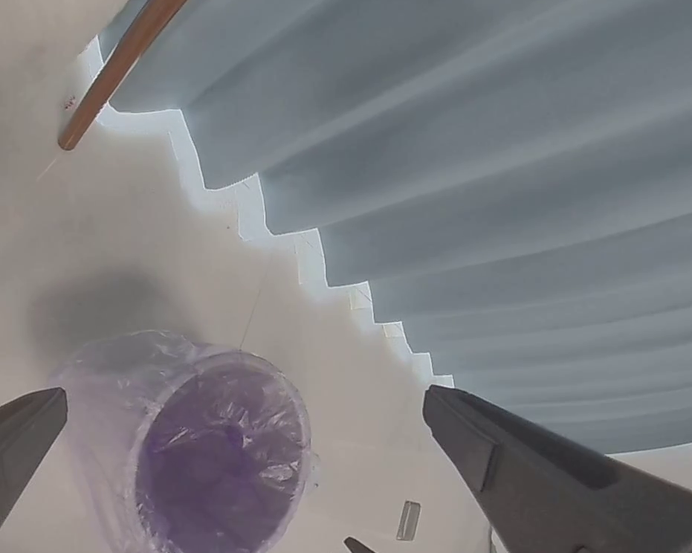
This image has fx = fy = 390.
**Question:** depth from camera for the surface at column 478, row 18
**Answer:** 349 mm

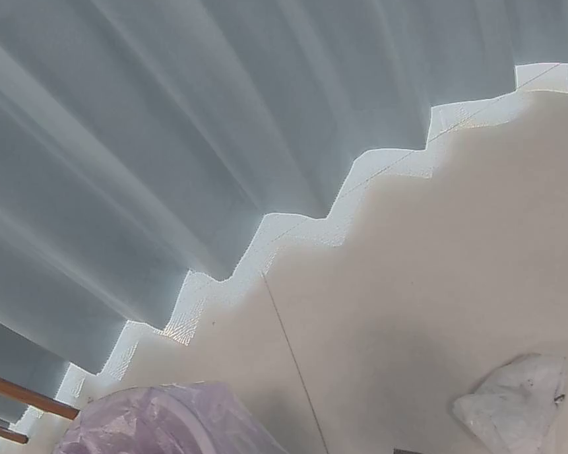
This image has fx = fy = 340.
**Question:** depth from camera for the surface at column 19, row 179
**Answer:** 405 mm

